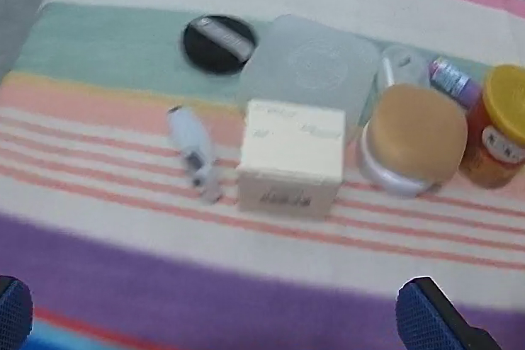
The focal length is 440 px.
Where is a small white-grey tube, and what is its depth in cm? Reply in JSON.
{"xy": [193, 154], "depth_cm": 23.6}
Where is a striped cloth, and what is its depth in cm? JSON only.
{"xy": [288, 288], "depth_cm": 22.7}
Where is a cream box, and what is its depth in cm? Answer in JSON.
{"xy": [291, 156], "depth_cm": 21.0}
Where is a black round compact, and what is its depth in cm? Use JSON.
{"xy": [218, 41], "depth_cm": 29.9}
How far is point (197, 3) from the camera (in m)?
0.341
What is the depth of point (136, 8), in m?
0.342
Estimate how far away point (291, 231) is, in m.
0.243
